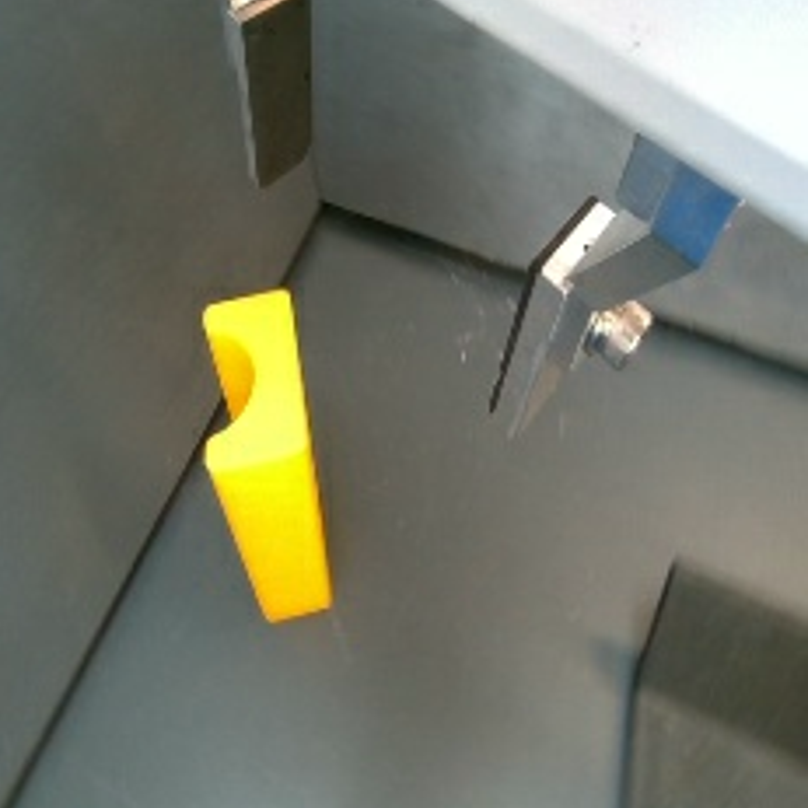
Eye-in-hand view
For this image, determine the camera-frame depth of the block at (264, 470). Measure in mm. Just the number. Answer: 157
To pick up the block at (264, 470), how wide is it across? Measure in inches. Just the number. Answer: 1.1
